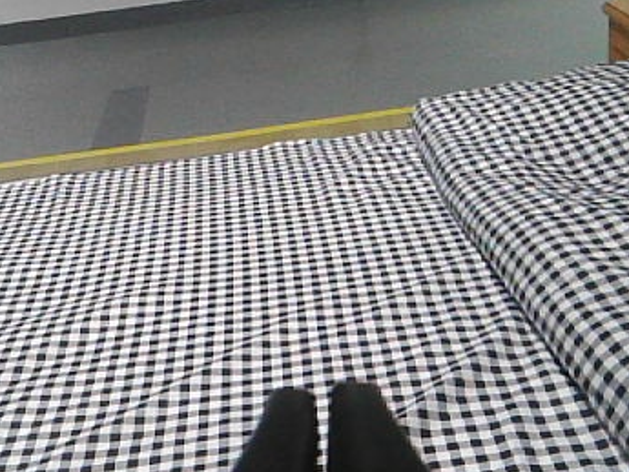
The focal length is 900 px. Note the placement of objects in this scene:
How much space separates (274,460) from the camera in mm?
96

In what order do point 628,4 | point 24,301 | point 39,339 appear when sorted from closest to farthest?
point 39,339 < point 24,301 < point 628,4

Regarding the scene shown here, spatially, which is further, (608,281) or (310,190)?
(310,190)

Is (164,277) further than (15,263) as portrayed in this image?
No

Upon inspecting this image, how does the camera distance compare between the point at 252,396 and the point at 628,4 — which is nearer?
the point at 252,396

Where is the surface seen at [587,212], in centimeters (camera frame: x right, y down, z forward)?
(30.3, -2.6, 99.8)

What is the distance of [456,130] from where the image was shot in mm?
1317

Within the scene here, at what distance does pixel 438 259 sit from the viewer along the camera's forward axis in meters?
1.09

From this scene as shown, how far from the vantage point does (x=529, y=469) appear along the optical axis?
750 millimetres

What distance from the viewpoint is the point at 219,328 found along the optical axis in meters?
1.01

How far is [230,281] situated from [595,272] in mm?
442

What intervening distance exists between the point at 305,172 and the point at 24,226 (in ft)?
1.41

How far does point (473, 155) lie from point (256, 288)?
1.210ft

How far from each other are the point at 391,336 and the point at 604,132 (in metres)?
0.47

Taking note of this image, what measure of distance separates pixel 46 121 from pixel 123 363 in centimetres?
276.3

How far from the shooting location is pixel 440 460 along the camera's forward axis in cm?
77.6

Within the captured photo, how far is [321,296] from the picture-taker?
1.05 metres

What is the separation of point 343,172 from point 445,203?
211 millimetres

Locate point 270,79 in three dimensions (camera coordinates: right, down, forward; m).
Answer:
(-0.179, -0.638, 3.656)

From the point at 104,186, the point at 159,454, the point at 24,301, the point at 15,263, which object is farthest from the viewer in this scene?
the point at 104,186

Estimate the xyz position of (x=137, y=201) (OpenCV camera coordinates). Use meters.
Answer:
(-0.271, -0.053, 1.383)

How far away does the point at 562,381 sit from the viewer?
0.84 meters

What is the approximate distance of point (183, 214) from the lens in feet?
4.31
